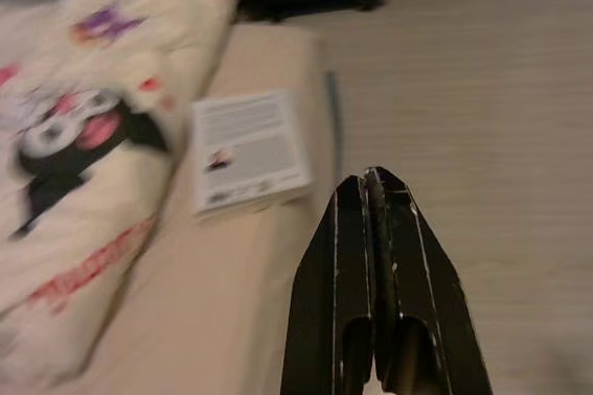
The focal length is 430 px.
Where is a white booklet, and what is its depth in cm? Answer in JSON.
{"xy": [249, 150], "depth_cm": 57.3}
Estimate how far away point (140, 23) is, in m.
0.70
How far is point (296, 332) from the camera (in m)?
0.07
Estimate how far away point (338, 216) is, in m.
0.09
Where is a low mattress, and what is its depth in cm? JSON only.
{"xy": [200, 312], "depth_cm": 43.5}
